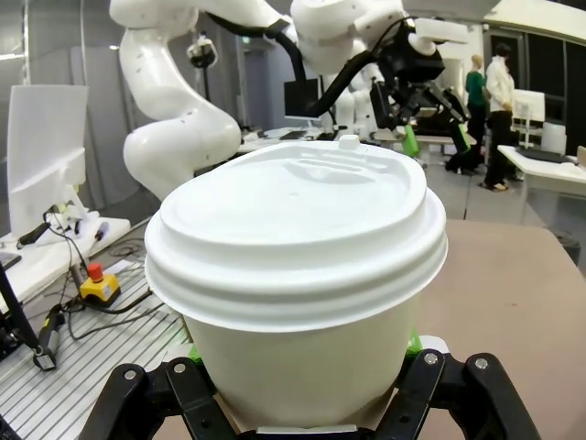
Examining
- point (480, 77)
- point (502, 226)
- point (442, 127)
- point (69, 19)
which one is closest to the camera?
point (502, 226)

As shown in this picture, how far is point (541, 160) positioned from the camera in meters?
1.268

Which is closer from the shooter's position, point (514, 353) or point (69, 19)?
point (514, 353)

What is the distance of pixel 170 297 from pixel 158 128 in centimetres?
55.4

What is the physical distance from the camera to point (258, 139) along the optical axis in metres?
2.508

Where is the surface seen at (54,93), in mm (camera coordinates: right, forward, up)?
(-670, 716, 376)

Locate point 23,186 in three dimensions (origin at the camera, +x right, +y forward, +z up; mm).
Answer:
(-663, 627, 99)

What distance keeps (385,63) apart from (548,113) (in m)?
5.991

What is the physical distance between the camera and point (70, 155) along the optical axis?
95.5 centimetres

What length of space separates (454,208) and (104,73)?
4250 mm

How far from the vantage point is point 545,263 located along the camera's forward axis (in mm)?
489

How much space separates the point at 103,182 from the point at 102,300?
3.634 m

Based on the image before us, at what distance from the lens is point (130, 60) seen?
0.553 m

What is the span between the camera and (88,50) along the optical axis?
10.263ft

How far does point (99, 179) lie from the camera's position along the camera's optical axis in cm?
365.4

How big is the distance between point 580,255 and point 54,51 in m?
5.044

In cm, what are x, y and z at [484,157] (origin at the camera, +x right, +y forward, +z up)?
(259.2, 393.8, 93.8)

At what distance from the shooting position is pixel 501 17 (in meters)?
4.224

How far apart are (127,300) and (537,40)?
21.606 feet

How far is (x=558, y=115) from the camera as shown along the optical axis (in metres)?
4.158

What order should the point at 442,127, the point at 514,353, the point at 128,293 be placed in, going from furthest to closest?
1. the point at 442,127
2. the point at 128,293
3. the point at 514,353

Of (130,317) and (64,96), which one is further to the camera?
(64,96)

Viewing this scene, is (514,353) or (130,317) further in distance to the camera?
(130,317)
